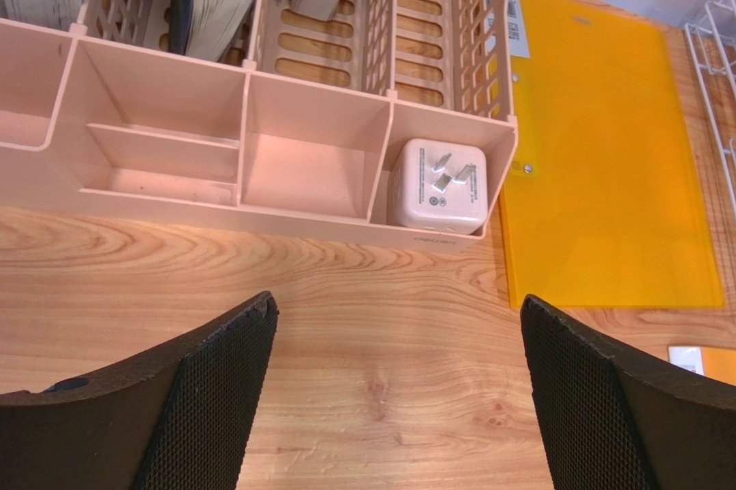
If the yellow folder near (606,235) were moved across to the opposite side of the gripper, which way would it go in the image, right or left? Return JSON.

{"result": "left"}

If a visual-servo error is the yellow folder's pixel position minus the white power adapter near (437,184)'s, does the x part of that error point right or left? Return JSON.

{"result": "right"}

